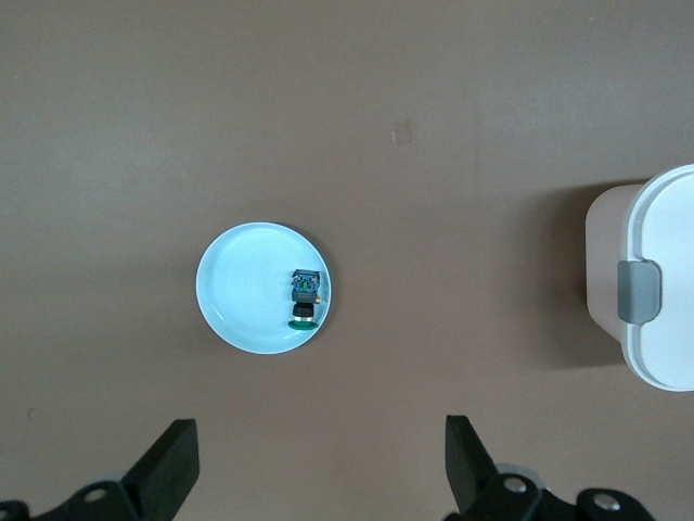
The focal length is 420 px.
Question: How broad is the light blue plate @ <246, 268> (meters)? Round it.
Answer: The breadth of the light blue plate @ <246, 268> is about 0.18 m.

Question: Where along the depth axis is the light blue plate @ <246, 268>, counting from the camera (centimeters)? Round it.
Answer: The light blue plate @ <246, 268> has a depth from the camera of 58 cm.

